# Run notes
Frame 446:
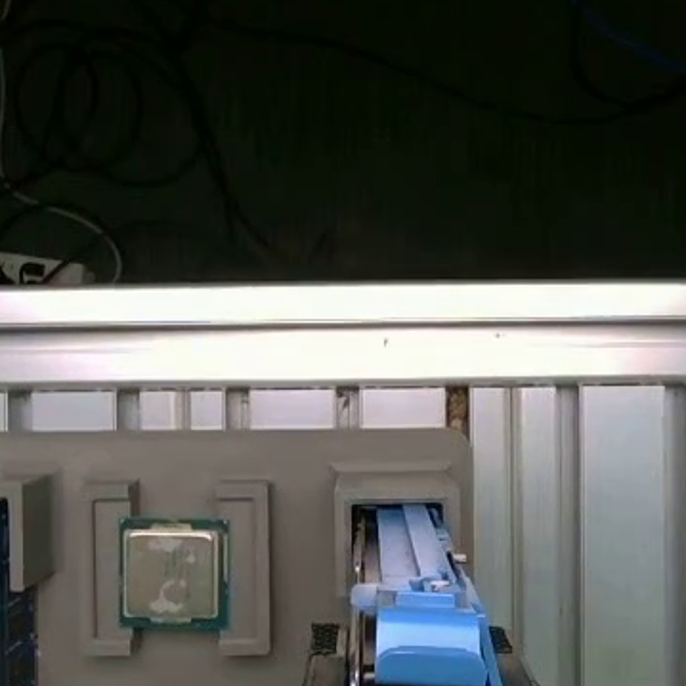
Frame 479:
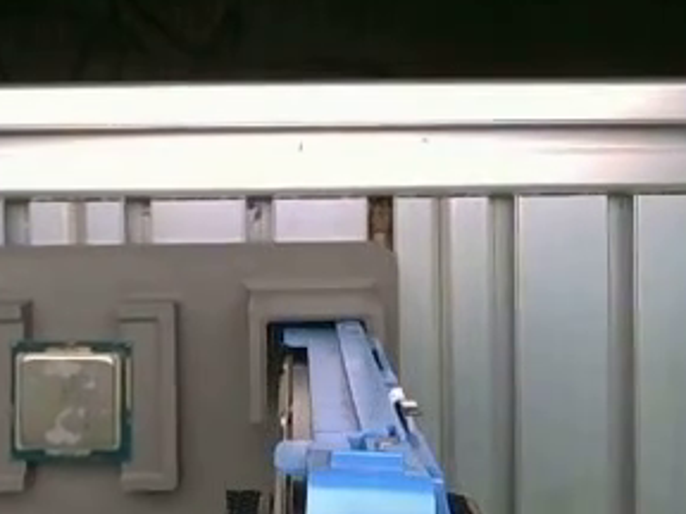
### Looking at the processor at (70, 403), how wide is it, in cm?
3.6 centimeters.

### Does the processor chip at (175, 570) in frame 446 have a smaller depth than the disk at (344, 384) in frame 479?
No.

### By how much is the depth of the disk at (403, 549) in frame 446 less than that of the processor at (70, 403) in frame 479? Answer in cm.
10.5 centimeters.

